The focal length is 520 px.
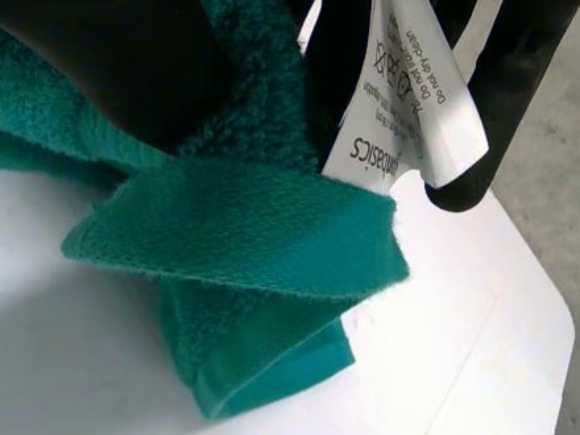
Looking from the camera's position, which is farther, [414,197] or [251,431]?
[414,197]

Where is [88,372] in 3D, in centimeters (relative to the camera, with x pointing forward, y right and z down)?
(24.9, -9.5, 7.3)

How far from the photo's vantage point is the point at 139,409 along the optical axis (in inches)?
10.11

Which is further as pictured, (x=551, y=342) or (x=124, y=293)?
(x=551, y=342)

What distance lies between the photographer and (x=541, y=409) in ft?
1.680

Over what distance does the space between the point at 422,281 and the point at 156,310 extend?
0.266 meters

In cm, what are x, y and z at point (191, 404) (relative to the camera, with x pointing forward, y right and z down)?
(27.6, -5.1, 9.7)

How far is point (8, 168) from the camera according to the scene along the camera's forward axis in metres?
0.269

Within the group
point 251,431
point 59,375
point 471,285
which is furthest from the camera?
point 471,285

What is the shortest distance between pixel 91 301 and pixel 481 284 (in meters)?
0.414

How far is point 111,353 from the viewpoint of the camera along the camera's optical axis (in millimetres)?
260

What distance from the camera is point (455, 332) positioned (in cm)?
46.8

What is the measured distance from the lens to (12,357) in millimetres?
231

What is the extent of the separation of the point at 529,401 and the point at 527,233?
262 millimetres

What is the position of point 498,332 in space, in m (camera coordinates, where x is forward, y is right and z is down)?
(0.522, 0.210, 0.116)

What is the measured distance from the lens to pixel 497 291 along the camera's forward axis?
56.2cm

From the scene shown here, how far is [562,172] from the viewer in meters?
0.643

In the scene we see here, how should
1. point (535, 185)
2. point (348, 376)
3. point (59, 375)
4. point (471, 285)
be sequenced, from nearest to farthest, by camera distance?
1. point (59, 375)
2. point (348, 376)
3. point (471, 285)
4. point (535, 185)

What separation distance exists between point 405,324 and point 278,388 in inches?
6.09

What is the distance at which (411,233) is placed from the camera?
1.627ft

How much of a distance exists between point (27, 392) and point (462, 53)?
2.031ft

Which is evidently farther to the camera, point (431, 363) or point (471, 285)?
point (471, 285)

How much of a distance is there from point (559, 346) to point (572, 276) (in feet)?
0.372
